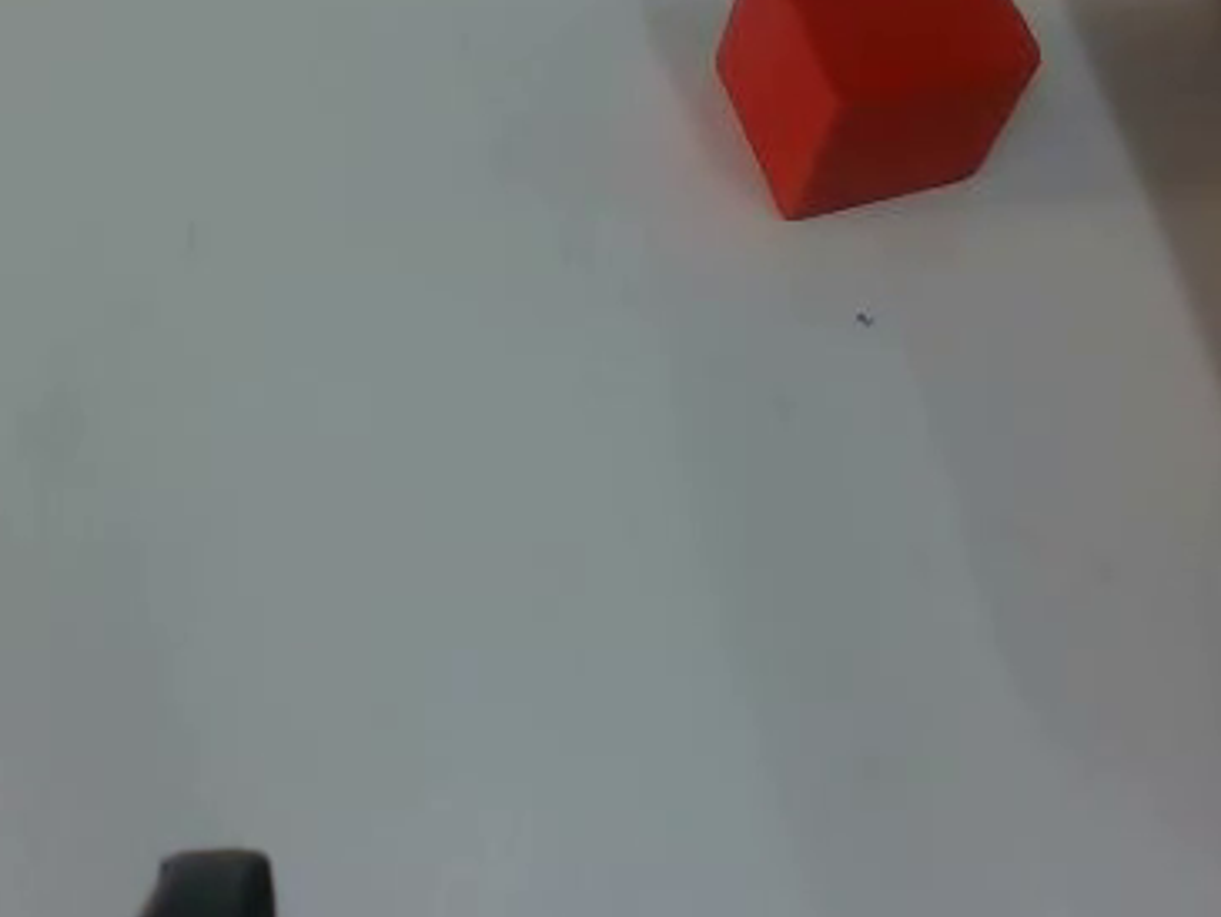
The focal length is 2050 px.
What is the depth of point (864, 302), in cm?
46.6
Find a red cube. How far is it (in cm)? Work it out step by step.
Position in the image: (878, 55)
Edge pixels: (727, 88), (1019, 15)
Apparent size = sqrt((1019 - 727)**2 + (88 - 15)**2) = 301 px
True size ~ 6.7 cm
Depth = focal length * true size / apparent size = 2050 * 6.7 / 301 = 45.6 cm
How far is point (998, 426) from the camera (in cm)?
45.3
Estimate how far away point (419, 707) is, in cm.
41.9
